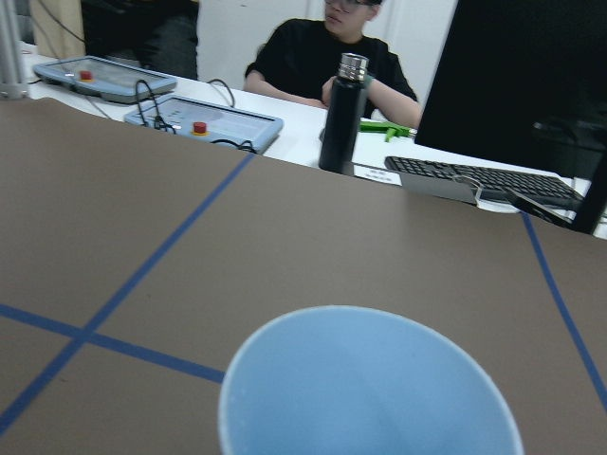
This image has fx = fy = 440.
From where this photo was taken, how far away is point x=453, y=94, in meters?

about 0.656 meters

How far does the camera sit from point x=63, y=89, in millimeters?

about 1023 millimeters

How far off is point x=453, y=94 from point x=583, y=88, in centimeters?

about 18.4 centimeters

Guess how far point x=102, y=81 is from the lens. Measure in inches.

about 41.2 inches

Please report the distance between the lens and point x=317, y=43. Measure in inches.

about 55.3 inches

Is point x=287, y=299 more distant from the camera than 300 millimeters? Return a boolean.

true

